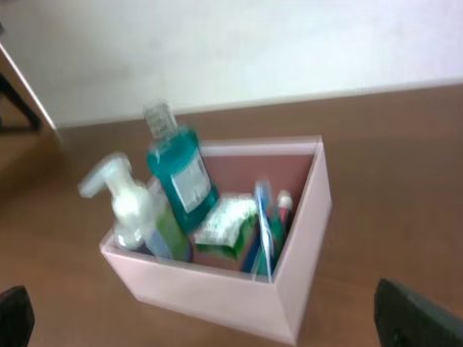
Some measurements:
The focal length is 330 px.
L/R offset to the bottle at (175, 162) from the tips in centimetres?
-> Left by 1.9 cm.
Report the distance the bottle at (175, 162) lies ahead of the fingertips along the gripper's heading.
A: 30.3 cm B: 139.9 cm C: 300.7 cm D: 65.0 cm
-> A
